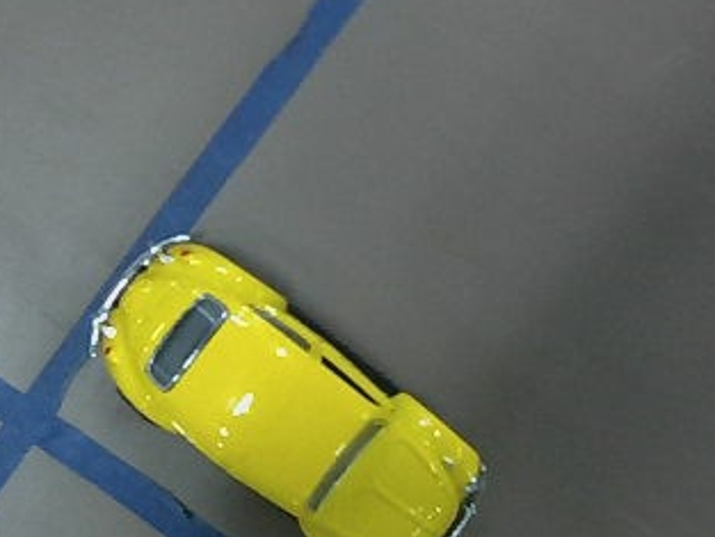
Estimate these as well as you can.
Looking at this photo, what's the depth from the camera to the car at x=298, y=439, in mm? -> approximately 241 mm
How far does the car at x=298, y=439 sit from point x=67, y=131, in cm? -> approximately 9.4 cm
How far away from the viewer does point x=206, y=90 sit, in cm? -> approximately 25.9 cm
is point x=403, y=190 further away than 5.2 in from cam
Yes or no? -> yes
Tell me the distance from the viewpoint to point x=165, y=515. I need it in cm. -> approximately 26.3 cm
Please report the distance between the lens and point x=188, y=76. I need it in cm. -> approximately 25.9 cm
